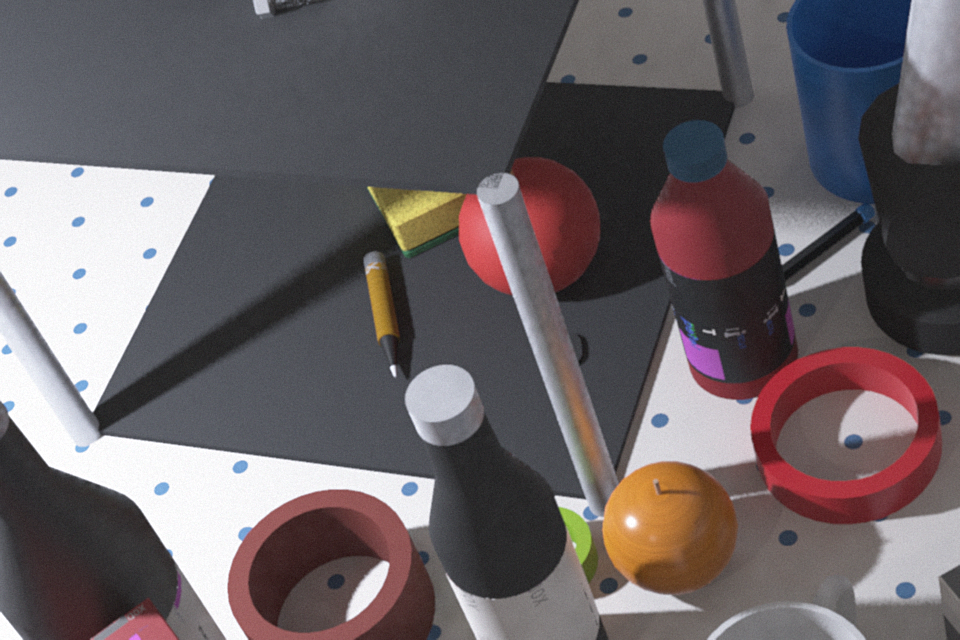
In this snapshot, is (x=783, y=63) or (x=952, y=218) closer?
(x=952, y=218)

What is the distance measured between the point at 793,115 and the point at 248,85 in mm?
390

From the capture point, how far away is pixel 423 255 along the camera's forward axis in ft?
3.974

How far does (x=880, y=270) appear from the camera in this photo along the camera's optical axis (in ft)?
3.540

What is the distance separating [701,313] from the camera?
3.410 feet

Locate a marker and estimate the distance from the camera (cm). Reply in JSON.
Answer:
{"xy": [383, 307], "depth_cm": 117.4}

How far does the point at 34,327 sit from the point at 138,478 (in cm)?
11.0

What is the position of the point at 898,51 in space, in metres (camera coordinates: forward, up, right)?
(1.170, 0.157, 0.245)

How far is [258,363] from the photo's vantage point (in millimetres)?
1188

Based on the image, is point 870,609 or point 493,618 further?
point 870,609

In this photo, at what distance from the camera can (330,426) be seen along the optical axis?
3.751ft

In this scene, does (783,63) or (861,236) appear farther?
(783,63)

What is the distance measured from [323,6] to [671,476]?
29.1cm

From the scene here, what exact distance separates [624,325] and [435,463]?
0.300 metres

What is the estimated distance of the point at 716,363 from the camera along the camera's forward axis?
3.510 ft

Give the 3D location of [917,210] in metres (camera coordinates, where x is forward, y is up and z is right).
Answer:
(0.994, 0.054, 0.217)

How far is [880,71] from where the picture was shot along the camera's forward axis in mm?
1076

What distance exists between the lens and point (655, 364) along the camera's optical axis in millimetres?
1121
